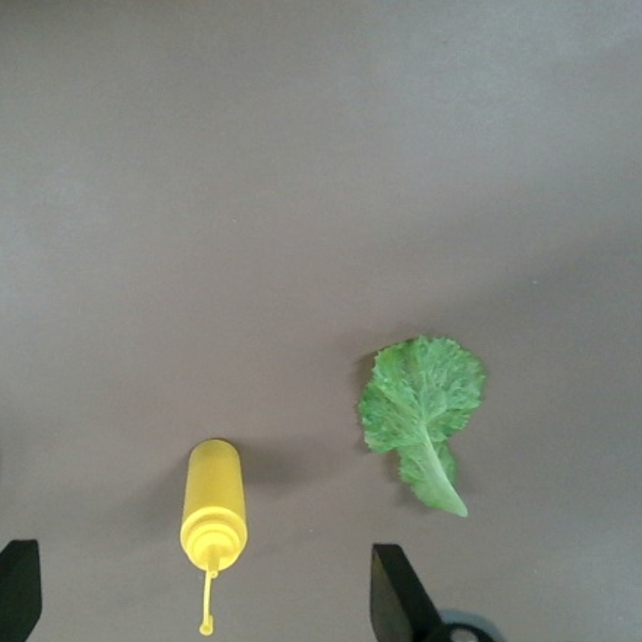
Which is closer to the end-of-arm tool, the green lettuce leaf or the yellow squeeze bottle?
yellow squeeze bottle

